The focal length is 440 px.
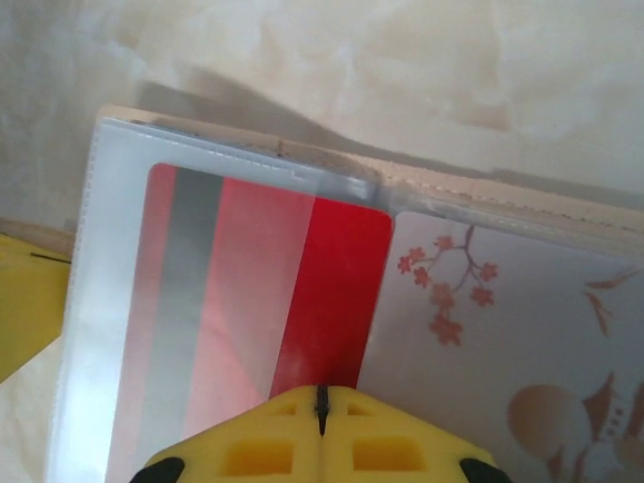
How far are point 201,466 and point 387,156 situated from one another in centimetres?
6.6

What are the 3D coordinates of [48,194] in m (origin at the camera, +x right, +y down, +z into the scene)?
(-0.097, -0.017, 0.154)

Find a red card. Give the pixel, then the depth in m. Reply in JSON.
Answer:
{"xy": [333, 285], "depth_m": 0.089}

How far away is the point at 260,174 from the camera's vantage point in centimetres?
9.2

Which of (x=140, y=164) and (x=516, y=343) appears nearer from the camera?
(x=516, y=343)

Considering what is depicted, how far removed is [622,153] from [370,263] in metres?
0.047

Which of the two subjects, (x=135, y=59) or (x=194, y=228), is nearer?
(x=194, y=228)

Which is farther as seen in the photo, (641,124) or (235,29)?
(235,29)

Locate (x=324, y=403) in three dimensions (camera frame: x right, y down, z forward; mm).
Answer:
(0, 30, 81)

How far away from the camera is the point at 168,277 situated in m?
0.102

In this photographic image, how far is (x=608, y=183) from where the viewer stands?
73 mm

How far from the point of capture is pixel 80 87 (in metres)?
0.144

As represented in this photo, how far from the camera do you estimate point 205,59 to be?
117 millimetres

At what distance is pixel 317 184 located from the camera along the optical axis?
0.088 meters

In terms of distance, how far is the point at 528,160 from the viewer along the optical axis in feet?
0.260

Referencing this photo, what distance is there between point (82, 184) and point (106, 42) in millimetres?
46

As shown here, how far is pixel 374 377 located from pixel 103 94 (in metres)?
0.120

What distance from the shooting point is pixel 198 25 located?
0.118 m
